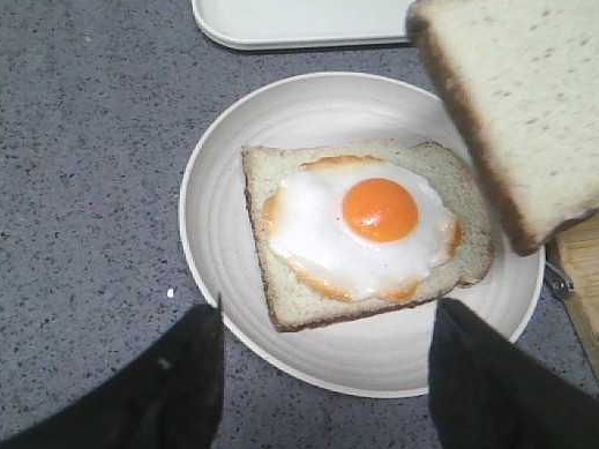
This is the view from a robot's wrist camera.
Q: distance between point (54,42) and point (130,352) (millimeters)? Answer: ~211 mm.
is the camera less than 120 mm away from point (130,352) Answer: No.
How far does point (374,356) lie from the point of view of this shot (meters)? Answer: ~0.286 m.
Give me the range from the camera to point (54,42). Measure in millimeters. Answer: ~366 mm.
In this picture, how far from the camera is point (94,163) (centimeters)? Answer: ~32.5 cm.
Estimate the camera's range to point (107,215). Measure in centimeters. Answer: ~31.1 cm.
